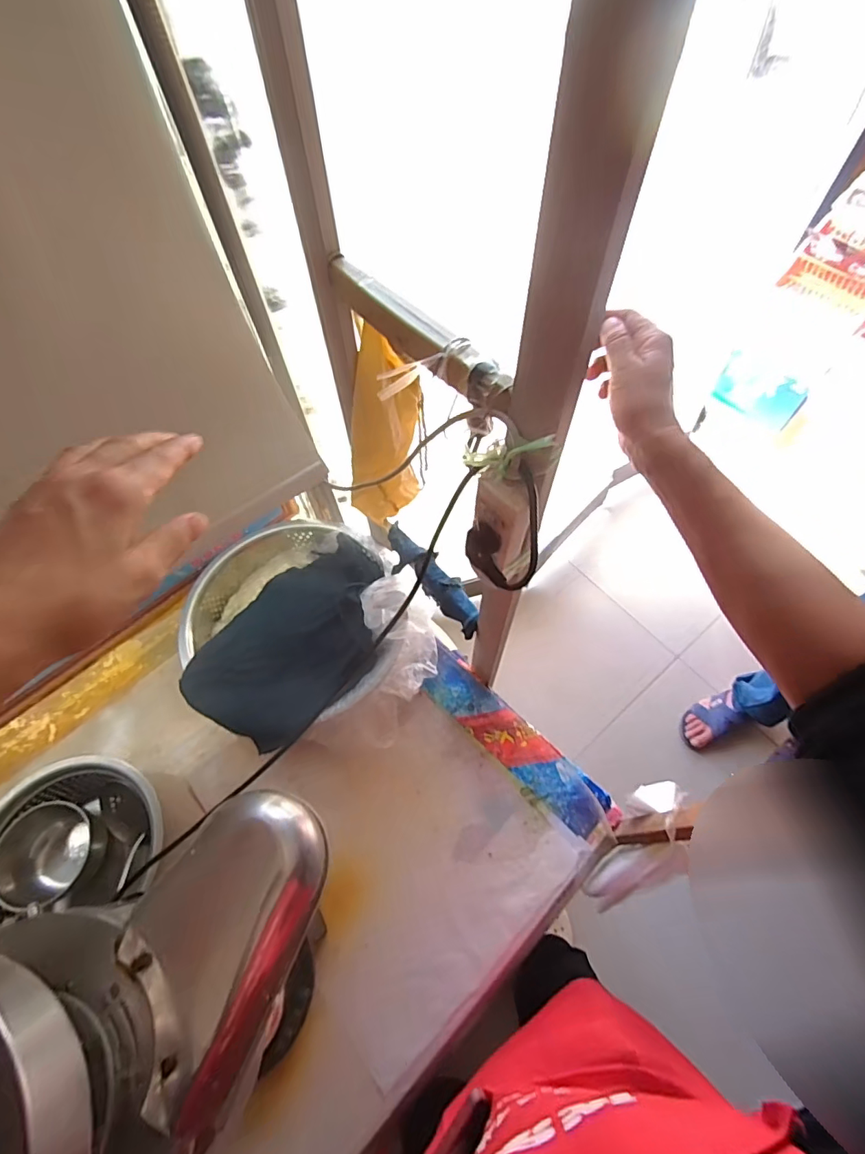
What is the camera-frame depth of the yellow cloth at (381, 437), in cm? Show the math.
Edges: (382, 335), (378, 526)
Actual size across the line of sight ~ 28.1 cm
Size in pixels = sqrt((382 - 378)**2 + (526 - 335)**2) = 191 px
Focal length ~ 490 px
Depth = focal length * actual size / size in pixels = 490 * 28.1 / 191 = 72.1 cm
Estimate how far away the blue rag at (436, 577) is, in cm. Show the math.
Edges: (389, 526), (477, 628)
Actual size across the line of sight ~ 23.8 cm
Size in pixels = sqrt((477 - 389)**2 + (628 - 526)**2) = 135 px
Depth = focal length * actual size / size in pixels = 490 * 23.8 / 135 = 86.4 cm
